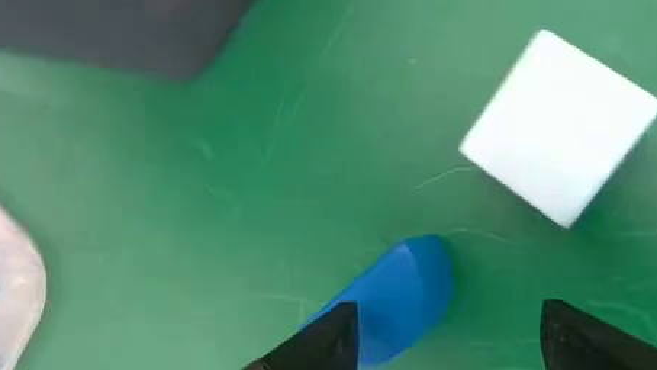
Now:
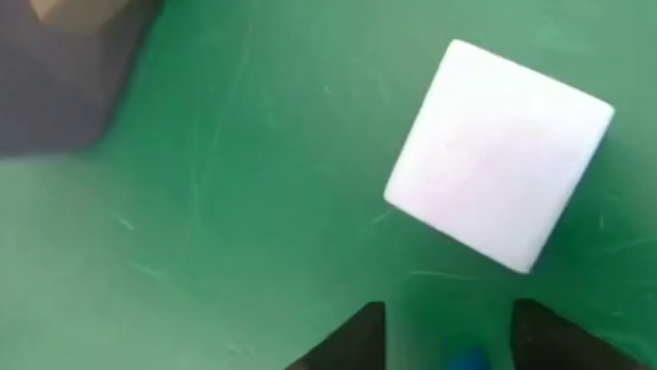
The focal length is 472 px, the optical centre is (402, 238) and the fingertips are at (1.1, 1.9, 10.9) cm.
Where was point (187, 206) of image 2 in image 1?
[267, 142]
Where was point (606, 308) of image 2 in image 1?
[622, 282]
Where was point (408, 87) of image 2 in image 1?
[487, 69]
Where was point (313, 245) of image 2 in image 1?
[375, 191]
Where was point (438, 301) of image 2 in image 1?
[474, 255]
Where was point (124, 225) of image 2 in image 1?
[204, 153]
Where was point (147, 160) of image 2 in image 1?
[238, 99]
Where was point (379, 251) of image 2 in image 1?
[430, 205]
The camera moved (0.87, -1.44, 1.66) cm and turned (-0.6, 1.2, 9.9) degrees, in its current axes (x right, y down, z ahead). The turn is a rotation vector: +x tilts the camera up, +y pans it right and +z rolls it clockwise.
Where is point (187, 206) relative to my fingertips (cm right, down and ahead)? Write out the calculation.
Match in image 1: (267, 142)
Lens distortion: small
Without the rotation = (267, 142) rotated by (0.6, -1.2, -9.9) degrees = (241, 162)
Shift in x = 241 - 187 = 54 px
Pixels from centre = 241 - 402 = -161 px
Depth = (focal length · move right - pixels from centre · move ahead) / shift = (472 · 0.87 - (-161) · 1.66) / 54 = (410.64 - (-267.26)) / 54 = 677.9 / 54 = 12.6 cm
Right of the camera = (x - centre x) · depth / focal length = (187 - 402) · 12.6 / 472 = -5.7 cm
Down from the camera = (y - centre y) · depth / focal length = (206 - 238) · 12.6 / 472 = -0.9 cm
From the fingertips = (right, down, depth) - fingertips = (-5.7, -0.9, 12.6) - (1.1, 1.9, 10.9) = (-6.8, -2.8, 1.7) cm
Between the fingers? no
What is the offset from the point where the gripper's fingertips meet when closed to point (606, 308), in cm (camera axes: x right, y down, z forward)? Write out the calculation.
Match in image 1: (622, 282)
Lens distortion: small
Without the rotation = (622, 282) rotated by (0.6, -1.2, -9.9) degrees = (614, 239)
Shift in y = 239 - 308 = -69 px
Pixels from centre = 239 - 238 = 1 px
Depth = (focal length · move down - pixels from centre · move ahead) / shift = (472 · (-1.44) - 1 · 1.66) / (-69) = (-679.68 - 1.66) / (-69) = -681.34 / (-69) = 9.9 cm
Right of the camera = (x - centre x) · depth / focal length = (606 - 402) · 9.9 / 472 = 4.3 cm
Down from the camera = (y - centre y) · depth / focal length = (308 - 238) · 9.9 / 472 = 1.5 cm
From the fingertips = (right, down, depth) - fingertips = (4.3, 1.5, 9.9) - (1.1, 1.9, 10.9) = (3.2, -0.4, -1.0) cm
Between the fingers? maybe
